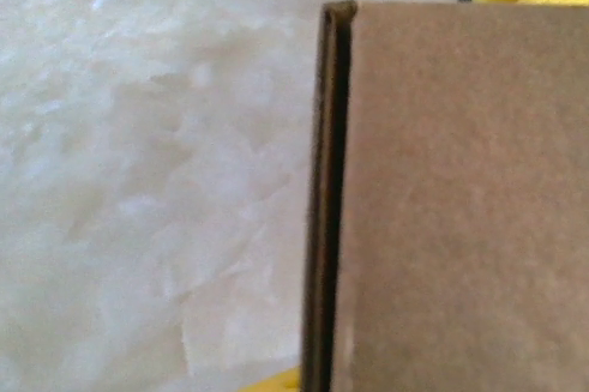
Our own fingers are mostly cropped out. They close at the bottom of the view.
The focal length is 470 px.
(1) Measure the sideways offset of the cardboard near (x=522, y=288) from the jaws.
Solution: 1.7cm to the right
